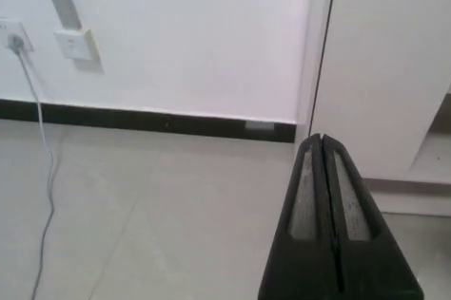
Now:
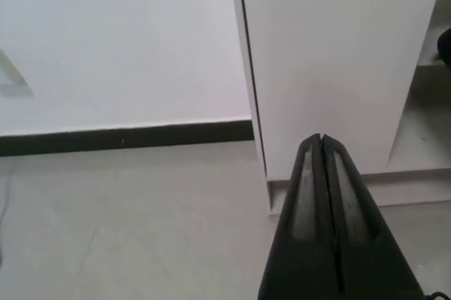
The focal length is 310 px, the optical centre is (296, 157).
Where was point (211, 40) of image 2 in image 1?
[271, 49]
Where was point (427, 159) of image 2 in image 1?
[440, 176]
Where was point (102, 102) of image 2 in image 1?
[160, 87]
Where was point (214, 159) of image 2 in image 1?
[249, 153]
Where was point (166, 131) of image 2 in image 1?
[210, 121]
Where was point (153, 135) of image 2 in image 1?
[198, 123]
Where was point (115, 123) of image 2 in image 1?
[166, 108]
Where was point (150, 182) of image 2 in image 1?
[191, 165]
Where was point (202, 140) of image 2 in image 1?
[239, 135]
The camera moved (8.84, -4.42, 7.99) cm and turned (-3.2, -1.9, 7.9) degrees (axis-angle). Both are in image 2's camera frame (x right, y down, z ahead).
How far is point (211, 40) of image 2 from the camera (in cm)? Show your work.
Same point in image 1: (271, 49)
Lens distortion: small
With the camera's turn undone = (271, 49) rotated by (3.2, 1.9, -7.9) degrees = (265, 33)
Shift in x = 265 - 211 = 54 px
Pixels from centre = 265 - 296 = -31 px
Depth = (focal length × move right - pixels from centre × move ahead) / shift = (310 × 8.84 - (-31) × 7.99) / 54 = (2740.4 - (-247.69)) / 54 = 2988.09 / 54 = 55.3 cm
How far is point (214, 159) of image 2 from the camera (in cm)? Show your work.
Same point in image 1: (249, 153)
Lens distortion: small
With the camera's turn undone = (249, 153) rotated by (3.2, 1.9, -7.9) degrees = (258, 142)
Shift in x = 258 - 214 = 44 px
Pixels from centre = 258 - 296 = -38 px
Depth = (focal length × move right - pixels from centre × move ahead) / shift = (310 × 8.84 - (-38) × 7.99) / 44 = (2740.4 - (-303.62)) / 44 = 3044.02 / 44 = 69.2 cm
